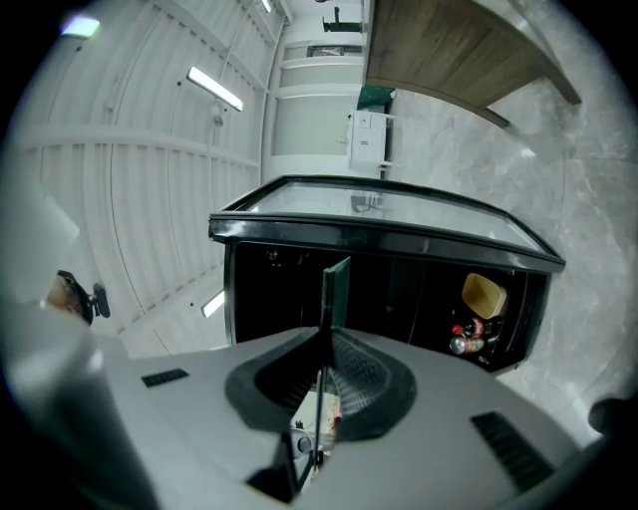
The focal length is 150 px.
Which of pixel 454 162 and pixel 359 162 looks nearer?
pixel 454 162

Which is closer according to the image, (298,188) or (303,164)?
(298,188)

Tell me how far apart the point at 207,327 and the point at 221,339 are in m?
0.528

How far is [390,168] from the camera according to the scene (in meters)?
2.390

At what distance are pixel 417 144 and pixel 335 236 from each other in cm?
199.0

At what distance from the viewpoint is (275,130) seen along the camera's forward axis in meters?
2.704

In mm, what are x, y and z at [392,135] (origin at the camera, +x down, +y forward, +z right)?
(-2139, 2161, 1216)

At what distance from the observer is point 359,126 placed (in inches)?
83.10

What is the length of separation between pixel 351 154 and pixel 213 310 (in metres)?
3.326

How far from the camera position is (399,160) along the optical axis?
195.9 centimetres

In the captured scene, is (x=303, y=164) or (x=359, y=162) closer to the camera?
(x=359, y=162)

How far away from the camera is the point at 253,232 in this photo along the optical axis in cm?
24.6

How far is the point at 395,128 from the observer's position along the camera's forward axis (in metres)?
2.006

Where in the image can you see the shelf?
[334, 288]

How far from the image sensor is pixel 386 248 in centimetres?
22.2

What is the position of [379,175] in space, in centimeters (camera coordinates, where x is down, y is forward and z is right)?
(-164.7, 283.1, 113.9)

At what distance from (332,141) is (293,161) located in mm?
900

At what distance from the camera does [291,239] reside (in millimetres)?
239
